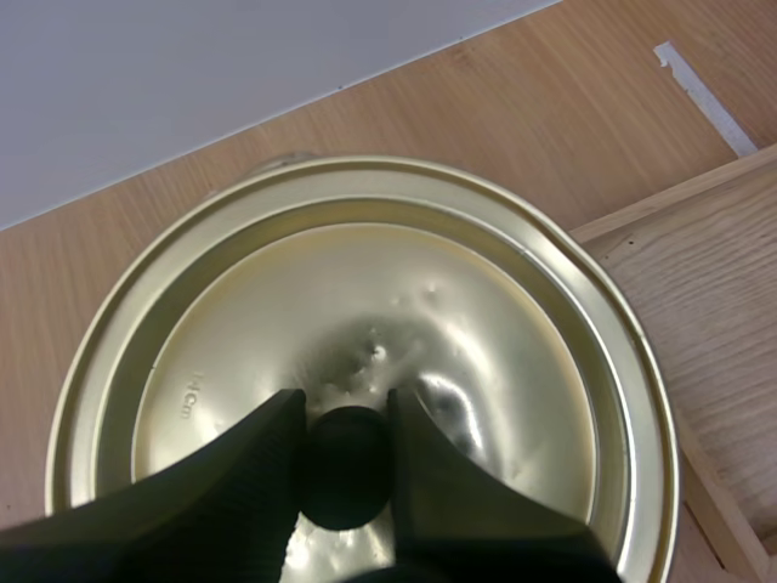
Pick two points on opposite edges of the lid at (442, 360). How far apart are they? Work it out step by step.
Real span ≈ 15.9 cm
Endpoints: (95, 319), (662, 387)
Span in pixels = √((662 - 95)² + (387 - 319)²) = 571 px
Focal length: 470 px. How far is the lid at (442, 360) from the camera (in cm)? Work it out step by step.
Distance = focal length × real span / span in pixels = 470 × 15.9 / 571 = 13.1 cm
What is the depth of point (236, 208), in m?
0.141
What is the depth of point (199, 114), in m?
0.269
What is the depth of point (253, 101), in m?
0.275
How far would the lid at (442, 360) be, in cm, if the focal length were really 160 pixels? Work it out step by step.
Distance = focal length × real span / span in pixels = 160 × 15.9 / 571 = 4.5 cm
